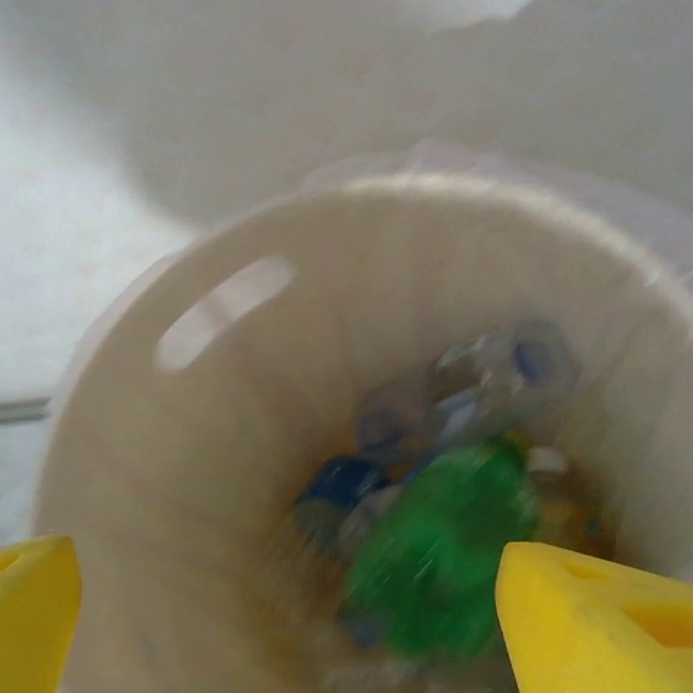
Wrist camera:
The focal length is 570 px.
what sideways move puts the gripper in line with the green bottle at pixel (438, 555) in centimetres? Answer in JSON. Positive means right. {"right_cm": 6.3}
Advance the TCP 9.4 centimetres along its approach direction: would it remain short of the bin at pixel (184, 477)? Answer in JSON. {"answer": true}
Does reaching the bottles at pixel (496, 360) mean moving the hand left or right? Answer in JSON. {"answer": "right"}
